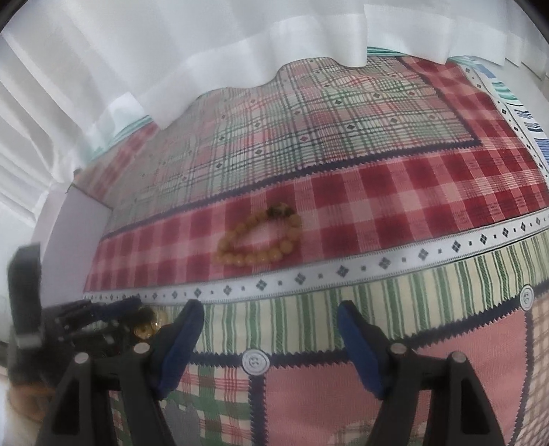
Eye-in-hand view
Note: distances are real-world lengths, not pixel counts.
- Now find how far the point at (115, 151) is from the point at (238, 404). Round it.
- 58 centimeters
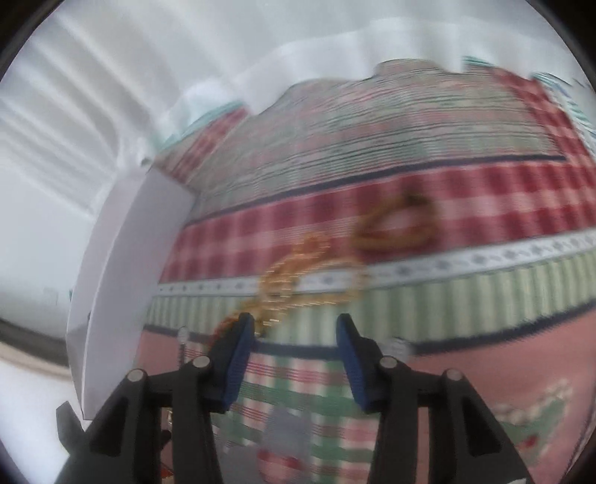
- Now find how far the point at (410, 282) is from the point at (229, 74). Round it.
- 38 centimeters
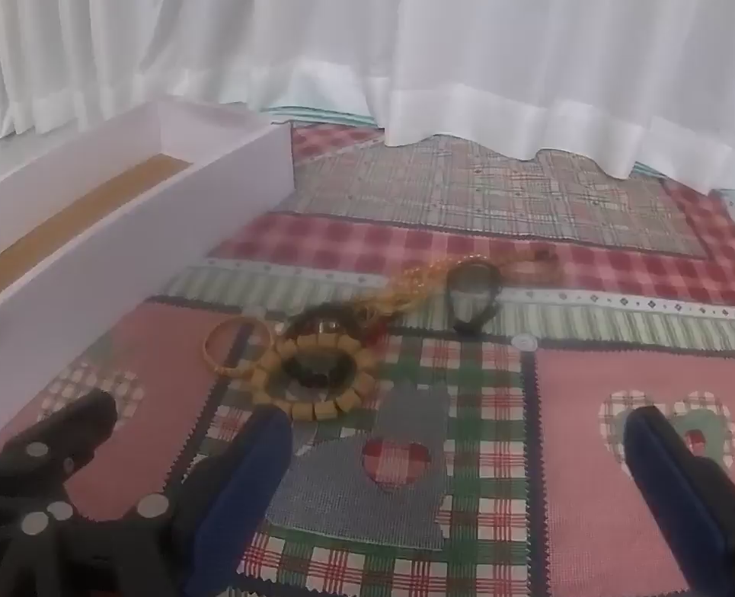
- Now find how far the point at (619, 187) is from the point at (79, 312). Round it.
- 68 centimeters
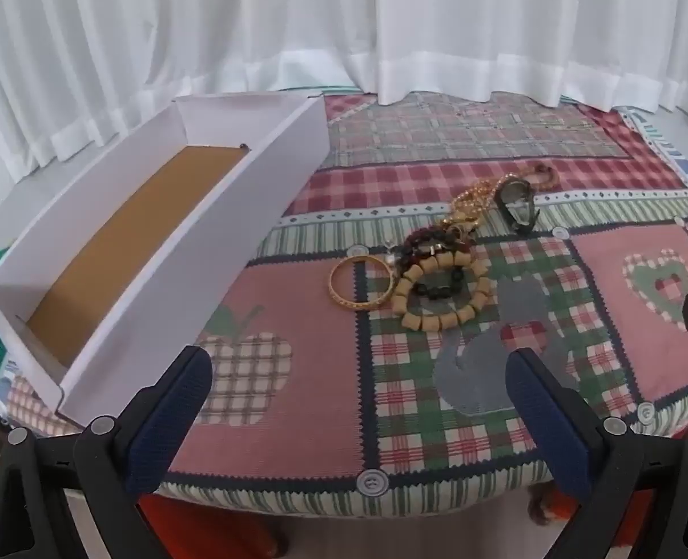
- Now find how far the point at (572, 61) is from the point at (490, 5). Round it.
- 23 centimeters
